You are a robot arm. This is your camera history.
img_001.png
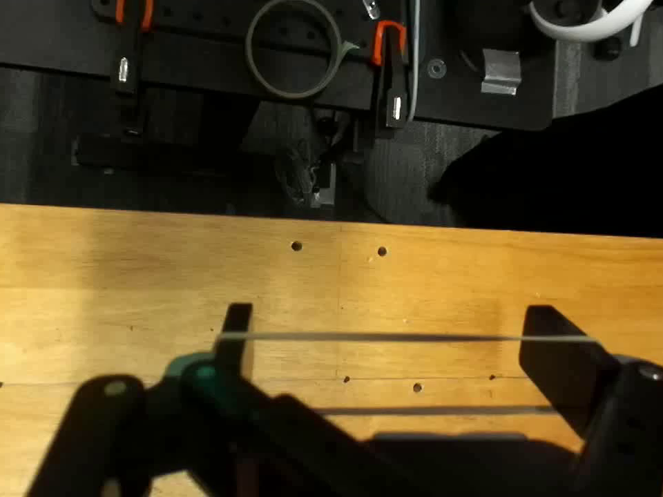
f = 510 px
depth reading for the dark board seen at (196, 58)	0.480 meters
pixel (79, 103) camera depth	1.125 meters
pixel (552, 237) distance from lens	0.520 meters
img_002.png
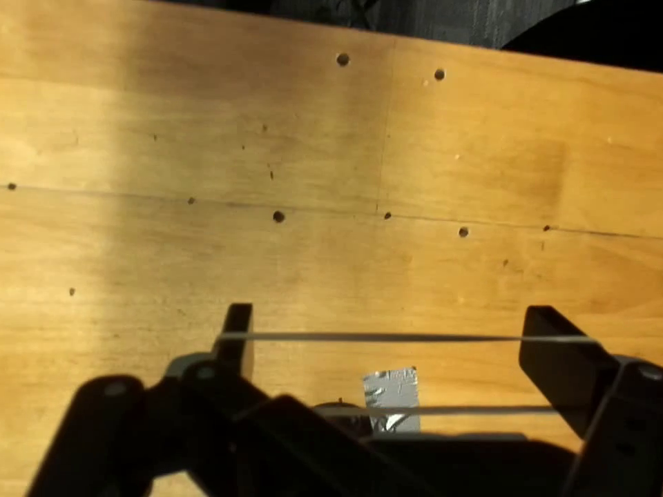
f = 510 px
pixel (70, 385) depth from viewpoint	0.374 meters
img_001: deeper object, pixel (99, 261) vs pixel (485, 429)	pixel (485, 429)
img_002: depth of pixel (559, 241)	0.462 meters
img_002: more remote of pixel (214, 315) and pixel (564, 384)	pixel (214, 315)
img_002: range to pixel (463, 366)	0.456 meters
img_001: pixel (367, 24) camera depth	0.516 meters
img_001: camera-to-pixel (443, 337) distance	0.486 meters
